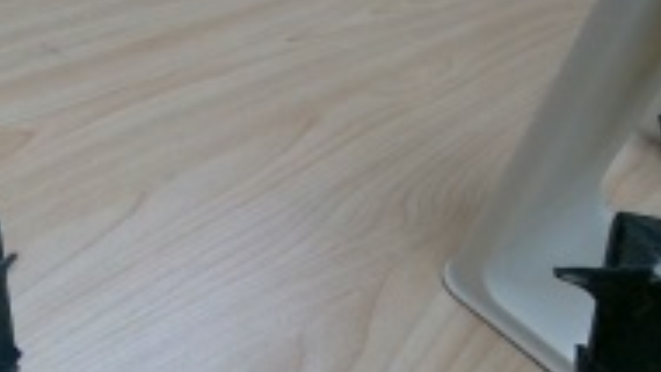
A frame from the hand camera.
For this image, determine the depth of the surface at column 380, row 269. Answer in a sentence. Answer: The surface at column 380, row 269 lies at roughly 0.33 m from the camera.
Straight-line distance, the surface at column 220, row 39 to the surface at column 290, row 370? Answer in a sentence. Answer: The Euclidean distance from the surface at column 220, row 39 to the surface at column 290, row 370 measures 0.23 m.
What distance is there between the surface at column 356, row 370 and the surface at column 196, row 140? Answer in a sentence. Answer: The segment joining the surface at column 356, row 370 and the surface at column 196, row 140 has a length of 0.14 m.
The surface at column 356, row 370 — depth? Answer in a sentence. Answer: Seen from the camera, the surface at column 356, row 370 lies at a depth of 0.28 m.
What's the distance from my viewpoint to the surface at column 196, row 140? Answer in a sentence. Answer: Measured from the camera, the surface at column 196, row 140 is 0.37 m away.
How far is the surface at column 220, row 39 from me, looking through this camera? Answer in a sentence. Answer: The depth of the surface at column 220, row 39 is 0.44 m.
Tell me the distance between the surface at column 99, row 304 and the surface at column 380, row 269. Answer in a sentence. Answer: The distance of the surface at column 99, row 304 from the surface at column 380, row 269 is about 0.12 m.
